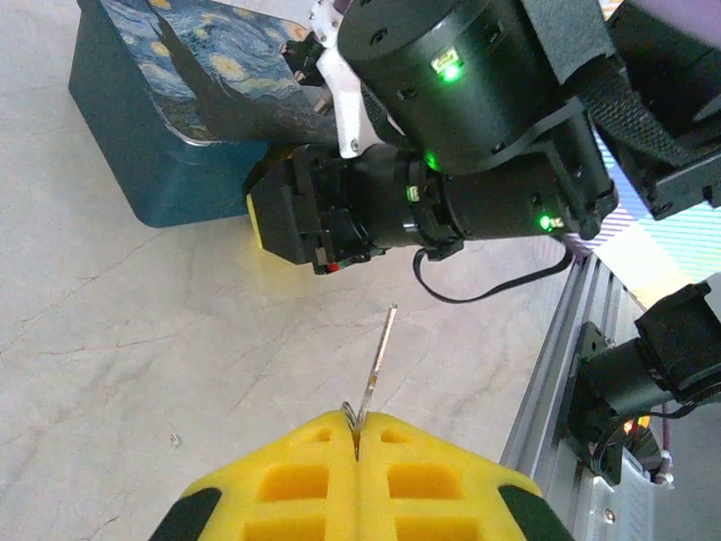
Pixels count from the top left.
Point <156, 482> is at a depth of nineteen centimetres.
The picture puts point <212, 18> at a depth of twenty-eight centimetres.
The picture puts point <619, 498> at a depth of thirty-eight centimetres.
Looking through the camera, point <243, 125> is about twenty-four centimetres away.
